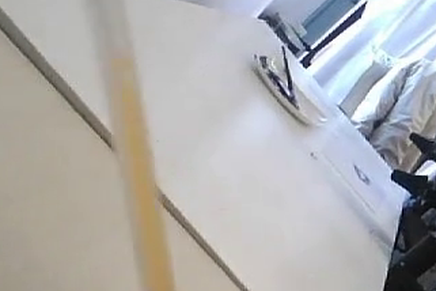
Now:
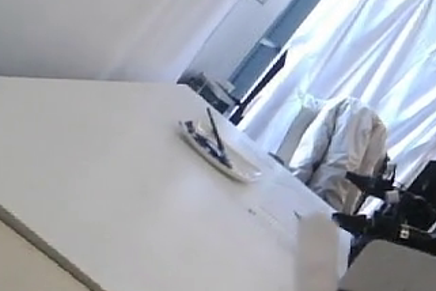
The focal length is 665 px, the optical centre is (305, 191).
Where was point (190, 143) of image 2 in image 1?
[262, 78]
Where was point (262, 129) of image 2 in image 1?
[330, 78]
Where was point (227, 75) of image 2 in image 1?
[301, 19]
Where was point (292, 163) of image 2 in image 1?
[355, 117]
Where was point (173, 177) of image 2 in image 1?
[242, 107]
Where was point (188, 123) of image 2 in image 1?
[262, 57]
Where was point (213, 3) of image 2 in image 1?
out of view
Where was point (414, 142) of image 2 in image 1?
out of view
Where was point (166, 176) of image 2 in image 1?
[235, 104]
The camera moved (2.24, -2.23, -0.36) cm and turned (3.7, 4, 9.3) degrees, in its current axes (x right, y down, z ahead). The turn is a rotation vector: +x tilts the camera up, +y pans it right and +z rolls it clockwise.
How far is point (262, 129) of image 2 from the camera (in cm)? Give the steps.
Same point in image 1: (330, 78)
Lens distortion: small
Without the rotation = (330, 78) rotated by (-3.7, -4, -9.3) degrees = (269, 123)
Parallax in x = 269 − 262 = 7 px, too small to triangulate
Estimated depth ≈ 298.7 cm
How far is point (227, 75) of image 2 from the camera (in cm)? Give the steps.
Same point in image 1: (301, 19)
Lens distortion: small
Without the rotation = (301, 19) rotated by (-3.7, -4, -9.3) degrees = (231, 70)
Parallax in y = 70 − 75 = -5 px, too small to triangulate
Estimated depth ≈ 369.3 cm
